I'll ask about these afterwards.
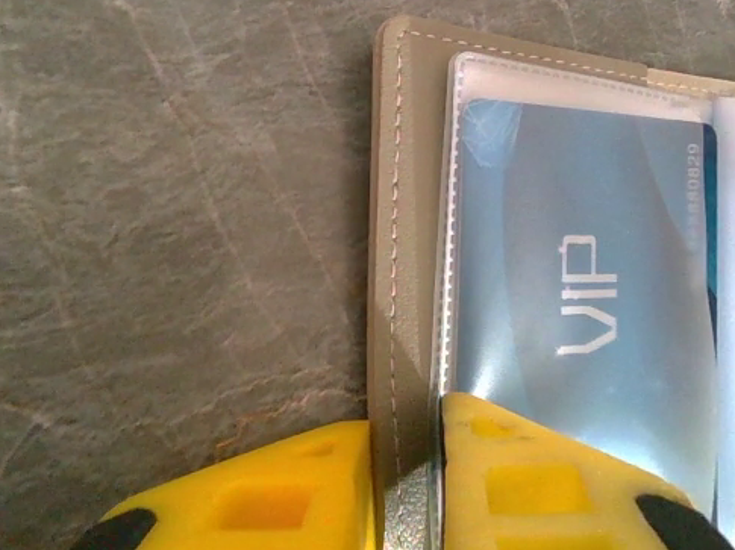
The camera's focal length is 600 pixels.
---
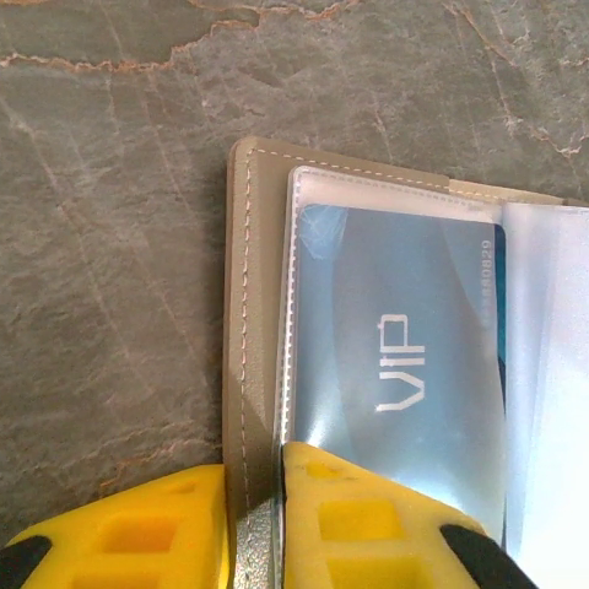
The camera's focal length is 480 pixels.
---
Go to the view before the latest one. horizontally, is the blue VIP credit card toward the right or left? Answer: Right
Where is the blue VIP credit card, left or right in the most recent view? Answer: Right
